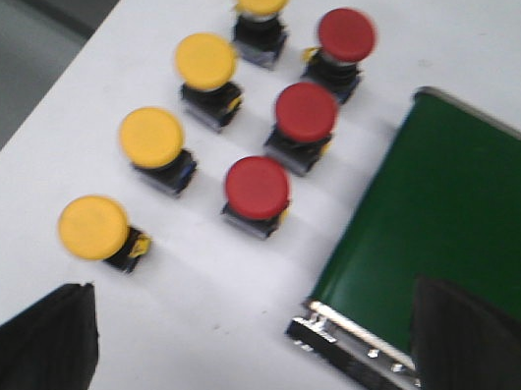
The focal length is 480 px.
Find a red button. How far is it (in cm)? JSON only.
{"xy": [256, 184], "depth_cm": 27.3}
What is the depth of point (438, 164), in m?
0.285
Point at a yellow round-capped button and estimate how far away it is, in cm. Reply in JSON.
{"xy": [205, 57], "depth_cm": 29.2}
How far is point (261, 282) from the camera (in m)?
0.332
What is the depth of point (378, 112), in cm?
36.8
